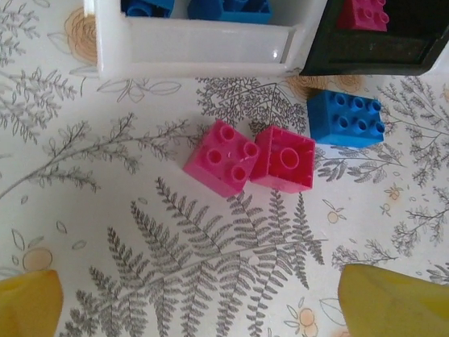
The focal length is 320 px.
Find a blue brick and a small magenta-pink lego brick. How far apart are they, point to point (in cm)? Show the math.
Blue brick: at (344, 119), depth ≈ 20.6 cm
Small magenta-pink lego brick: at (222, 163), depth ≈ 17.1 cm
Gap in the image plane ≈ 8.9 cm
Depth gap = 20.6 - 17.1 = 3.5 cm
Distance = sqrt(gap in the image plane^2 + depth gap^2) = sqrt(8.9^2 + 3.5^2) = 9.6 cm
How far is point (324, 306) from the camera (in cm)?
19.5
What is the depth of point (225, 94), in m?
0.205
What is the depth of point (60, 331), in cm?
14.5
